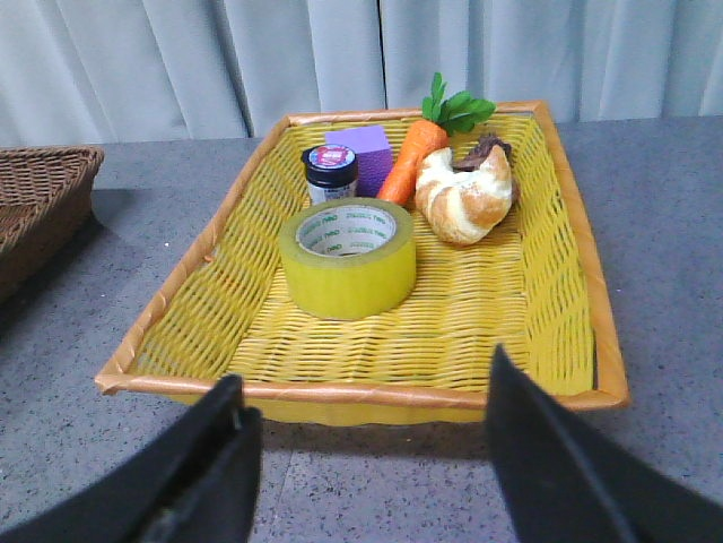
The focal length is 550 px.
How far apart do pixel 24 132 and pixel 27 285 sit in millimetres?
418

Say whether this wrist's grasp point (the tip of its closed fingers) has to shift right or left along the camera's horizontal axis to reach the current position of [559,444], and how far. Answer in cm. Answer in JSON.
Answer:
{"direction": "right", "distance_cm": 2.6}

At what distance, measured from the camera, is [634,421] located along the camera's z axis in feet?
1.139

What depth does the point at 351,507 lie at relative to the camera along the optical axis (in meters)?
0.319

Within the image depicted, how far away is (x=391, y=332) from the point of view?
42.0cm

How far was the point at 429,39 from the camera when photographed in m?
0.692

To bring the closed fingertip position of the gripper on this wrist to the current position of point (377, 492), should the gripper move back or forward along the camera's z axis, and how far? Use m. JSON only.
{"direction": "forward", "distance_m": 0.208}

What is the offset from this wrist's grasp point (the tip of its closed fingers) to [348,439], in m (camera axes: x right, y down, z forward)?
(-0.009, 0.084, 0.240)

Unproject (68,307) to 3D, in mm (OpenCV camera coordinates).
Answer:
(-258, 43, 499)

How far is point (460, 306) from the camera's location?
438mm

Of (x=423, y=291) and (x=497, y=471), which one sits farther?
(x=423, y=291)

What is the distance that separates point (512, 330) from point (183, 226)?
1.195 ft

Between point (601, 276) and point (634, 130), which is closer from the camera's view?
point (601, 276)

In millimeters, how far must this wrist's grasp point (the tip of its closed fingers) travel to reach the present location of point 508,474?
31

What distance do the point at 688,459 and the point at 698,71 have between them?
525 mm

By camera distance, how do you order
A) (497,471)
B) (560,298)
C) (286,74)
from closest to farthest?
(497,471)
(560,298)
(286,74)

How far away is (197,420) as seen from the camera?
92 millimetres

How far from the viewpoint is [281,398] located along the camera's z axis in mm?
301

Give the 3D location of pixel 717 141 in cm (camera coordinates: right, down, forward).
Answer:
(40.4, -13.1, 63.1)

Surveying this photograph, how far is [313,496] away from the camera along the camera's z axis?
328 mm

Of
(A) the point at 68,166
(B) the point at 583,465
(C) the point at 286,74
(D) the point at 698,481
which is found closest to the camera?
(B) the point at 583,465

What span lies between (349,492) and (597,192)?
0.401 m

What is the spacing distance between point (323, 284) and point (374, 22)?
15.62 inches

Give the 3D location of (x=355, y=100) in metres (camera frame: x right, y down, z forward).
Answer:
(-0.004, -0.207, 0.730)

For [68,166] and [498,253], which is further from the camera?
[68,166]

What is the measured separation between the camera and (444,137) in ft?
1.817

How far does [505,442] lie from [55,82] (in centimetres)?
86.6
